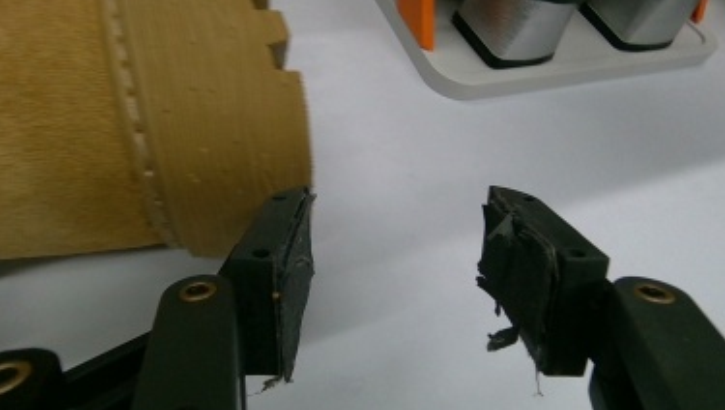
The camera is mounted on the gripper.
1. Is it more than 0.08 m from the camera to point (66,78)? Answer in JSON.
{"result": true}
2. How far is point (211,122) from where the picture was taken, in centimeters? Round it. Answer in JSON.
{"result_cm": 10}
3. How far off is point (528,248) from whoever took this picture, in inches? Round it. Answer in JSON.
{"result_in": 3}
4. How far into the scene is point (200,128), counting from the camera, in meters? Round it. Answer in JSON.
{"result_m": 0.10}
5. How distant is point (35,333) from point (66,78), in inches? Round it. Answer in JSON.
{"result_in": 4}
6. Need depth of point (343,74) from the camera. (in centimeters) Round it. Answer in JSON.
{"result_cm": 23}
